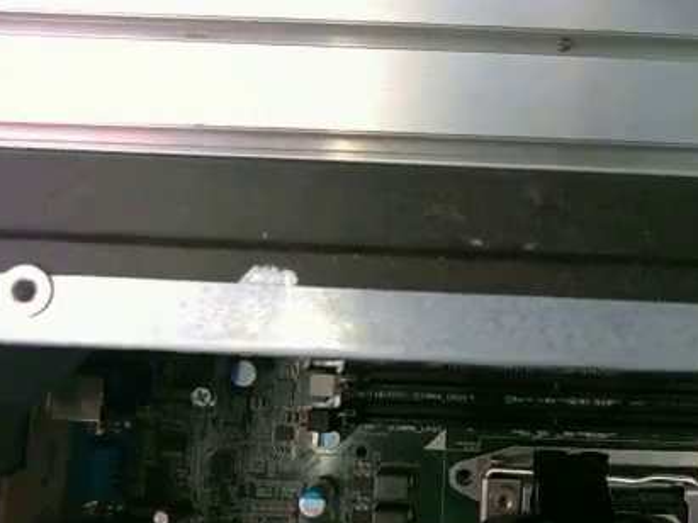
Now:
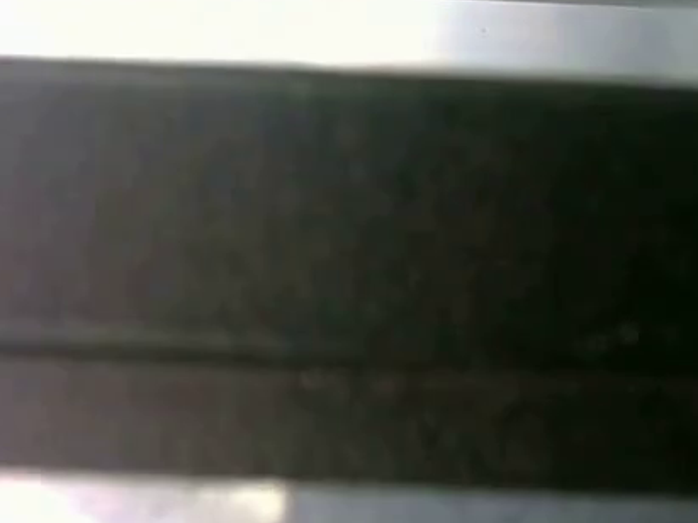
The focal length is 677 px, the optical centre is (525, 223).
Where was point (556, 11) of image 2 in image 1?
[625, 67]
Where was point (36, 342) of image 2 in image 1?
hidden
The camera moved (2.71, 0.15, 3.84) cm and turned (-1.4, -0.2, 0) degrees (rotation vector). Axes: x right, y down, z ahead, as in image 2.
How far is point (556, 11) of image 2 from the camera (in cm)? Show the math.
In image 1: (625, 67)
Lens distortion: small
Corrected for the turn = (625, 67) rotated by (1.4, 0.2, 0) degrees = (628, 49)
Parallax in x = 628 - 556 = 72 px
Pixels from centre = 628 - 525 = 103 px
Depth = (focal length · move right - pixels from centre · move ahead) / parallax = (677 · 2.71 - 103 · 3.84) / 72 = (1834.67 - 395.52) / 72 = 1439.15 / 72 = 20.0 cm
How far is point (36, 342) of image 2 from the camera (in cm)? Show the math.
In image 1: hidden, so can't triangulate
Depth by eye ≈ 19.0 cm
